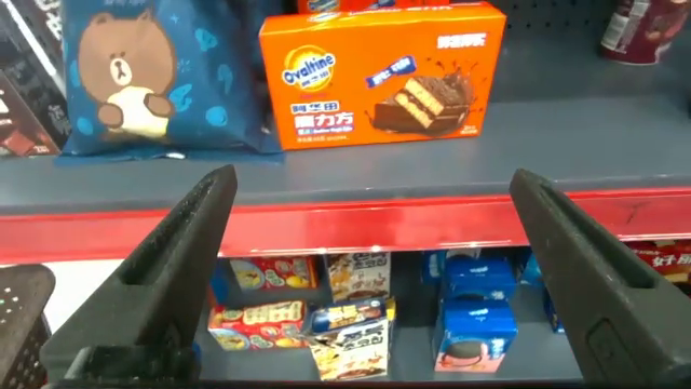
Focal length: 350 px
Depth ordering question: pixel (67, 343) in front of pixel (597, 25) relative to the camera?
Yes

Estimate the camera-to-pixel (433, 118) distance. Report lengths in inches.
11.6

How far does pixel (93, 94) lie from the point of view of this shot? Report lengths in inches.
10.8

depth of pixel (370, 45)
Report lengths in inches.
9.9

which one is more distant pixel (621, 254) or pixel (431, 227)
pixel (431, 227)

